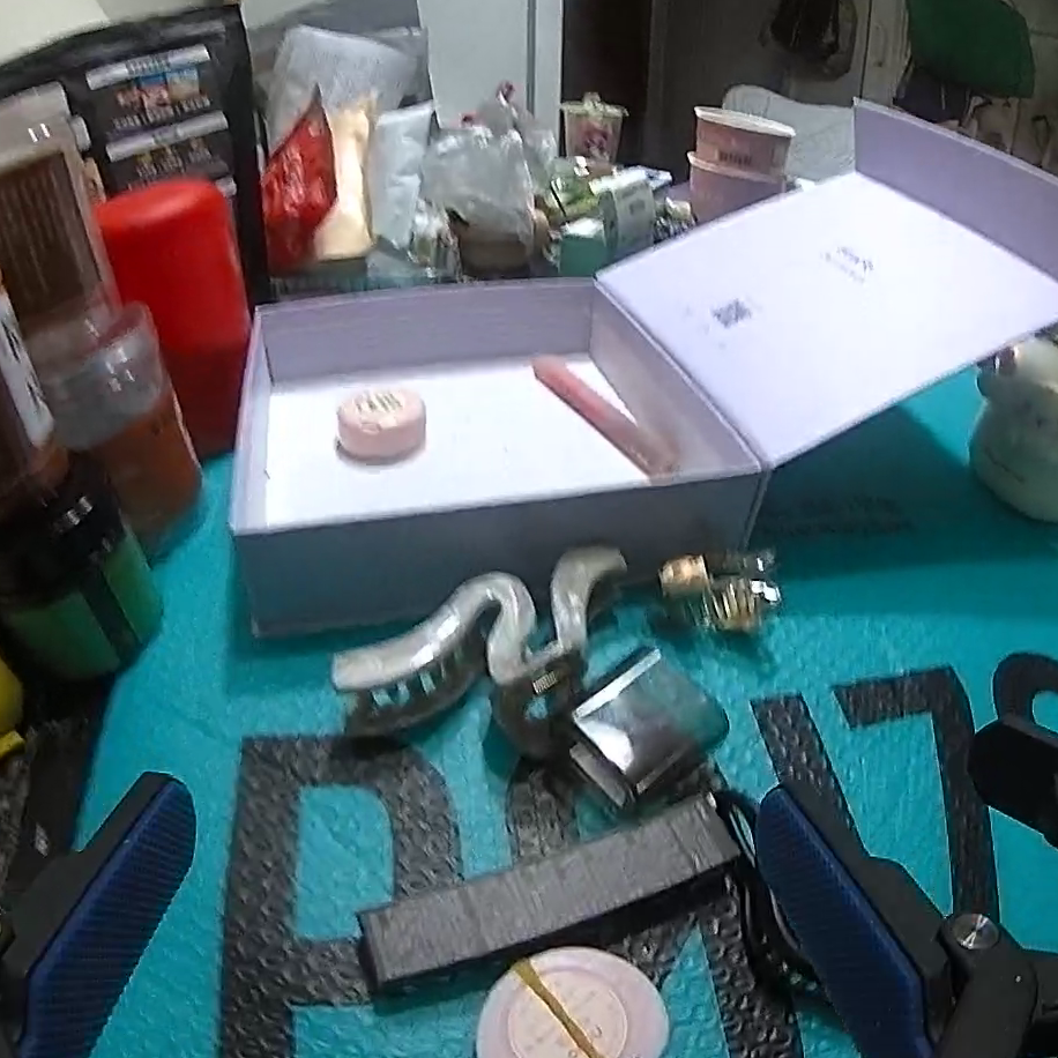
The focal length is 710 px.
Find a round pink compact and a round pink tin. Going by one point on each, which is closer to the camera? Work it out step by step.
Round pink compact: at (572, 1029), depth ≈ 16.9 cm
Round pink tin: at (381, 422), depth ≈ 37.0 cm
Compare the depths: 16.9 < 37.0
Answer: round pink compact
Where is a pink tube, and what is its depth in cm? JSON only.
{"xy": [604, 412], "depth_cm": 39.6}
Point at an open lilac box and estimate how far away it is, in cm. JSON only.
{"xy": [475, 533], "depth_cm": 27.6}
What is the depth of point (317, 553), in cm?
26.9
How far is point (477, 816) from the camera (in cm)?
23.5
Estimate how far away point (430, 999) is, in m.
0.187
